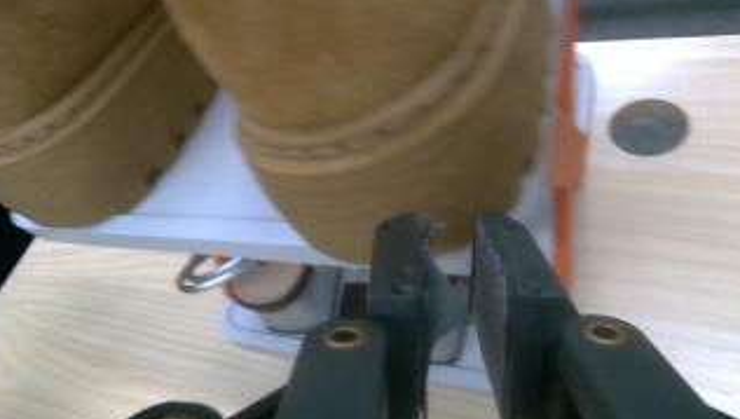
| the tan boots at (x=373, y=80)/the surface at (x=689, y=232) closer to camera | The tan boots at (x=373, y=80) |
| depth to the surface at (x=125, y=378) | 0.404 m |
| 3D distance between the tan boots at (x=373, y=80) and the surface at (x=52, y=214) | 0.158 m |
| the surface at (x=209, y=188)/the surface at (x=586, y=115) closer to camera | The surface at (x=209, y=188) |
